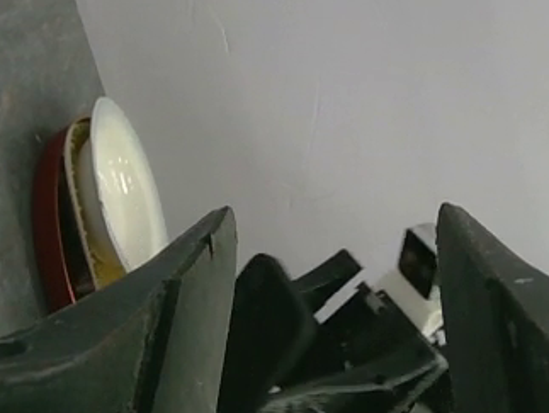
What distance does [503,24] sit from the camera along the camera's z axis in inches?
34.00

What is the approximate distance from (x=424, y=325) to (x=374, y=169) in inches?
19.54

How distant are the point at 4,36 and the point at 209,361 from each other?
603mm

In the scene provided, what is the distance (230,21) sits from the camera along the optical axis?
2.908 ft

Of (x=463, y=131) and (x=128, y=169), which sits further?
(x=463, y=131)

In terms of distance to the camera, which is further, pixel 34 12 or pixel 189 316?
pixel 34 12

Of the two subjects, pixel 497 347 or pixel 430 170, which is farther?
pixel 430 170

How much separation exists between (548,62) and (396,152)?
0.803ft

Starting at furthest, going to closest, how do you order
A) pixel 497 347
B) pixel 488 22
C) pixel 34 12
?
1. pixel 488 22
2. pixel 34 12
3. pixel 497 347

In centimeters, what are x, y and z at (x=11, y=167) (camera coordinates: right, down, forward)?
(-22.7, -3.6, 60.1)

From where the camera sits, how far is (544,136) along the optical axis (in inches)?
35.60

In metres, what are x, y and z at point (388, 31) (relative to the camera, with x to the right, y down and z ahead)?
(0.155, -0.238, 0.877)

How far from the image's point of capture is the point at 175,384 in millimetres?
99

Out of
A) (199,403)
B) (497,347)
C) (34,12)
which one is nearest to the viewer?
(497,347)

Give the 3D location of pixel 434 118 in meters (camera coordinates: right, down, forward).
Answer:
(0.223, -0.123, 0.907)

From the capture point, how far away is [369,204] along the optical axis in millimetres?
950

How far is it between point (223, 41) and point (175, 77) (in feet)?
0.266

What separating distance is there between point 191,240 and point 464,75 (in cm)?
83.5

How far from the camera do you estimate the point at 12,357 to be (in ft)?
0.246

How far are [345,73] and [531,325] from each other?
0.843m

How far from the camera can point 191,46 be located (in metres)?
0.898

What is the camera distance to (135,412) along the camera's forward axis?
8.1 centimetres

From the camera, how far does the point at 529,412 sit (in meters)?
0.073
